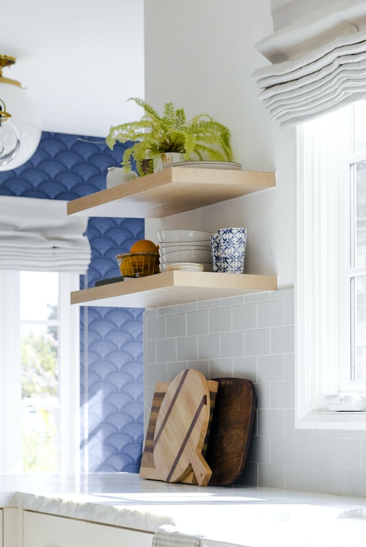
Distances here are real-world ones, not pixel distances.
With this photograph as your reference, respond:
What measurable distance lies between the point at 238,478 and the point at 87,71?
2481 millimetres

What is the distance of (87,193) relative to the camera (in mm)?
6371

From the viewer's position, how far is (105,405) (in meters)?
6.27

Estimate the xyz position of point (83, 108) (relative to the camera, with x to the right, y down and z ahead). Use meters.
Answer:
(-0.47, -0.78, 5.72)

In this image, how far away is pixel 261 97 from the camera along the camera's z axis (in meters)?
3.04

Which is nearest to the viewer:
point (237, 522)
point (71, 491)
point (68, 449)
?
point (237, 522)

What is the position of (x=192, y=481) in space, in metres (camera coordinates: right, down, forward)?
(0.02, 0.56, 3.12)

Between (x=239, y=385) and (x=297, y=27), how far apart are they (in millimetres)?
932

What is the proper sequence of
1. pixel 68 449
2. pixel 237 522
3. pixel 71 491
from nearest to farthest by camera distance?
1. pixel 237 522
2. pixel 71 491
3. pixel 68 449

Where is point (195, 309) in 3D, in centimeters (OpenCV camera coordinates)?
(4, 11, 341)

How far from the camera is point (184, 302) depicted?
3.42m

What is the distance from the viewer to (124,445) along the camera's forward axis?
20.7 feet

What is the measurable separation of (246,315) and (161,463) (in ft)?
1.63

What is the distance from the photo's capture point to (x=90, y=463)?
618cm

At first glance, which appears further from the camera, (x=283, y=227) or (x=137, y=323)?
(x=137, y=323)

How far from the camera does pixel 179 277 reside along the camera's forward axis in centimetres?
293

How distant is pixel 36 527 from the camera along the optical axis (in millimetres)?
2842

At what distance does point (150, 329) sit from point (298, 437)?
37.7 inches

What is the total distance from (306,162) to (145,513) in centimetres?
108

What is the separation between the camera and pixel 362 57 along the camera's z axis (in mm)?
2598

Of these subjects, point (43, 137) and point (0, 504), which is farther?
point (43, 137)

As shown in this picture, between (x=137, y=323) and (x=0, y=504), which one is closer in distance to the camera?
(x=0, y=504)

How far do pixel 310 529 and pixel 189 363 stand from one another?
142 centimetres
